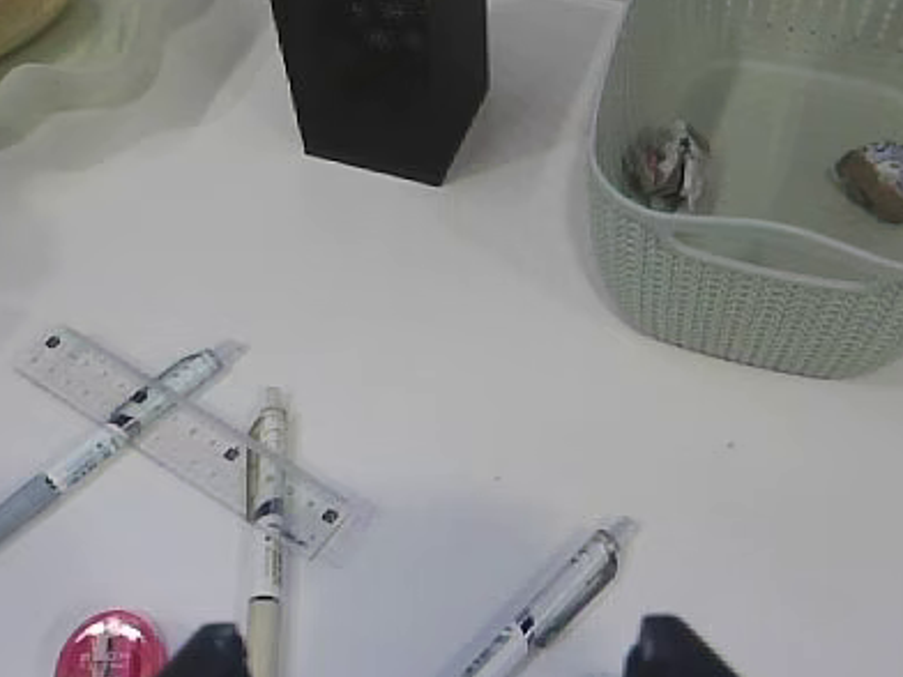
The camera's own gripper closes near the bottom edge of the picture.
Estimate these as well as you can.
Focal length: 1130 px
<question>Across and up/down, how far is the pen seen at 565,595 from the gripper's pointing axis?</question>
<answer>2.1 inches to the right, 6.2 inches down</answer>
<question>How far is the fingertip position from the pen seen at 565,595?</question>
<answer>11.7 inches</answer>
